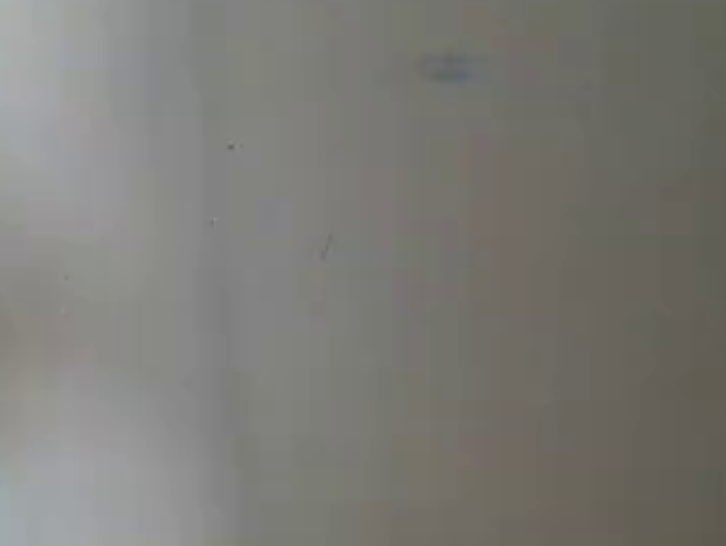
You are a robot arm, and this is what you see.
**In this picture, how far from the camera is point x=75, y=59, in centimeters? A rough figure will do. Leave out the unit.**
57

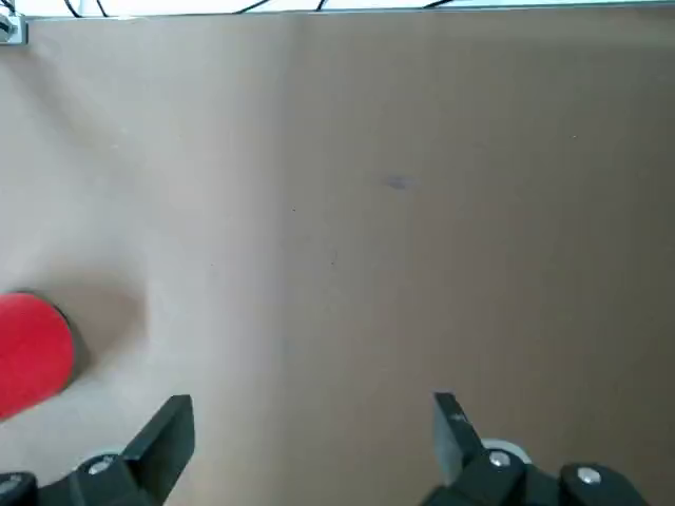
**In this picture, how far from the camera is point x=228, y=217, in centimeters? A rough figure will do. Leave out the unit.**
64

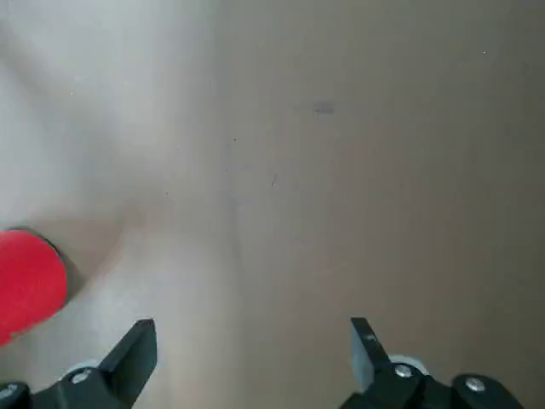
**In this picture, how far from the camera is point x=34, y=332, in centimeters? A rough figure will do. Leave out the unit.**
64

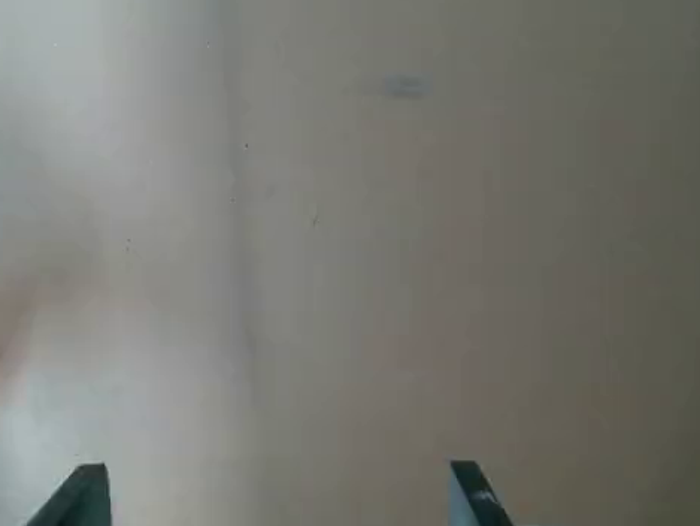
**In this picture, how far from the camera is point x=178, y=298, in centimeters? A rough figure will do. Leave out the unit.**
59

